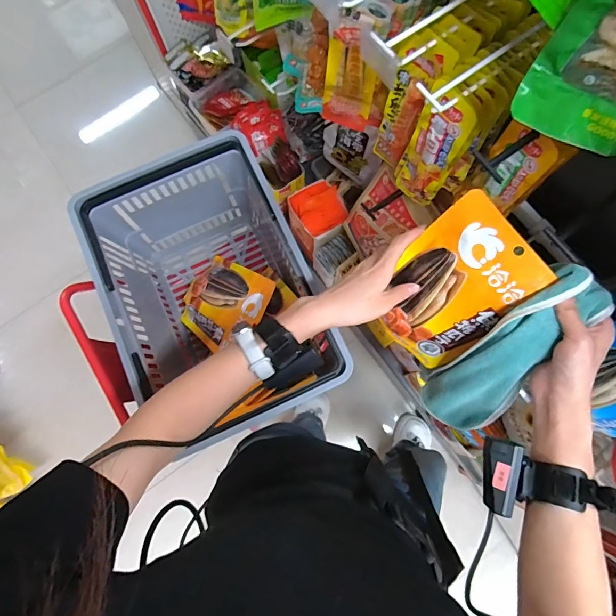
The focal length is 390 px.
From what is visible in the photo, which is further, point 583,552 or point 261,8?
point 261,8

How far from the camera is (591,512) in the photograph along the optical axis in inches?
13.58

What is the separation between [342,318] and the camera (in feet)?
1.347

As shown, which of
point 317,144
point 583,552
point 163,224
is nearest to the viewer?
point 583,552

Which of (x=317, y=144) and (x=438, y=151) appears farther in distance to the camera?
(x=317, y=144)

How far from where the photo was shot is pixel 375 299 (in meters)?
0.419

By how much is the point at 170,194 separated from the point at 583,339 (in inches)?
24.13

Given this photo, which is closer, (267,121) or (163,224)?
(163,224)

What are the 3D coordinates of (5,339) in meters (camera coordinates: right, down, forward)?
(-1.145, 0.118, 1.492)

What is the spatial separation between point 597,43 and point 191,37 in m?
1.307

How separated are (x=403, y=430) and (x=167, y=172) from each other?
1.061m

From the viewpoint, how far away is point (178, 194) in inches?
26.44

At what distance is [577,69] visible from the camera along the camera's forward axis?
1.107ft

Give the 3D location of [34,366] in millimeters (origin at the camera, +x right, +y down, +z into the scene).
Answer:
(-1056, 225, 1521)

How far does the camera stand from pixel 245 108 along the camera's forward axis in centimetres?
121.8

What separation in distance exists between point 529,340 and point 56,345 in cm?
167.8

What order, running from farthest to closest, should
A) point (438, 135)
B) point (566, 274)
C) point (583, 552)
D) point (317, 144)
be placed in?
point (317, 144)
point (438, 135)
point (566, 274)
point (583, 552)

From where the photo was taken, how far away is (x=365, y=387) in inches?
56.24

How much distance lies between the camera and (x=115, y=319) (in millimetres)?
563

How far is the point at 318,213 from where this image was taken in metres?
1.004

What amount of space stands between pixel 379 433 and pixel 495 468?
1.039 meters

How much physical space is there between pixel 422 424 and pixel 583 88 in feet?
3.606

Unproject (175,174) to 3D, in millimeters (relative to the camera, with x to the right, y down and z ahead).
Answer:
(-212, -213, 628)
